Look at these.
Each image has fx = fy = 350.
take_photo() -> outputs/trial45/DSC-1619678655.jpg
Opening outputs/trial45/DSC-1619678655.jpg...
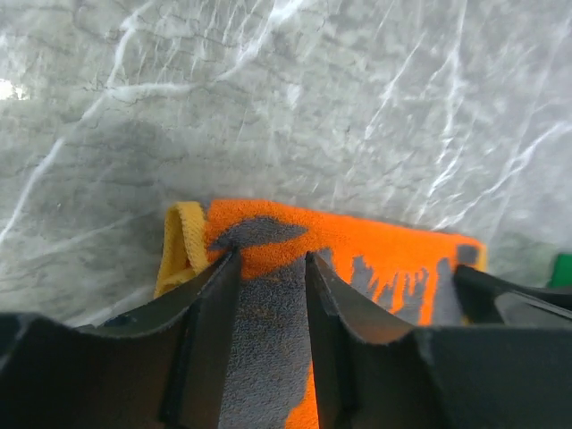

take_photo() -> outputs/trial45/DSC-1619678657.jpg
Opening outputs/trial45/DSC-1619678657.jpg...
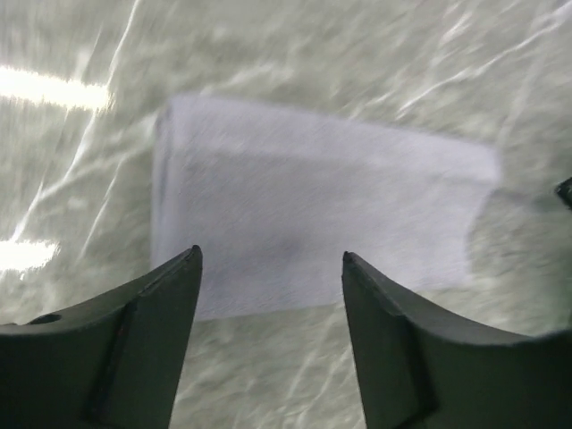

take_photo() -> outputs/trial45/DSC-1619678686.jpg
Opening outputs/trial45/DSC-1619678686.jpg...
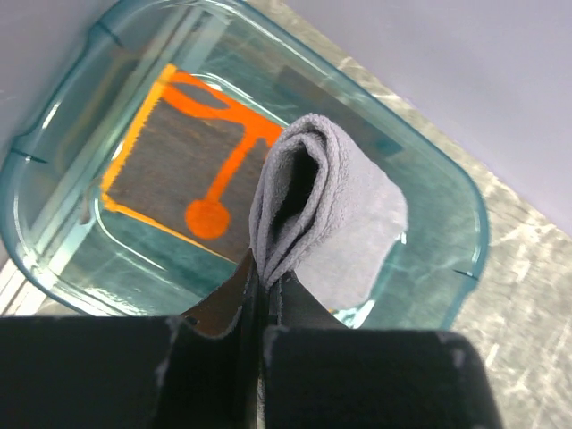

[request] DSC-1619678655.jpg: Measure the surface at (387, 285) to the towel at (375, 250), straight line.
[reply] 0.027 m or so.
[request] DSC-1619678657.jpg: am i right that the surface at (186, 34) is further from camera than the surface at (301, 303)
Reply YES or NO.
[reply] NO.
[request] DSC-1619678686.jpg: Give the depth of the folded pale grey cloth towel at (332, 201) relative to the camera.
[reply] It's 0.127 m away.
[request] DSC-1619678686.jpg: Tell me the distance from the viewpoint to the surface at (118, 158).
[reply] About 0.295 m.
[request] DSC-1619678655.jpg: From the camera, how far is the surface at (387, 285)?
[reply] Depth: 0.210 m.
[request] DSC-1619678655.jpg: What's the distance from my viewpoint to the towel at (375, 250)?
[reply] About 0.199 m from the camera.
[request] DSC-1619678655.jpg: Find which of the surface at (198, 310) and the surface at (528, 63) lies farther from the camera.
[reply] The surface at (528, 63) is more distant.
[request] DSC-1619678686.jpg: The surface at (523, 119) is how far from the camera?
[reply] About 0.306 m from the camera.
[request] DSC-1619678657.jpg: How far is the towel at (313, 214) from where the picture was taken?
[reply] 0.243 m or so.
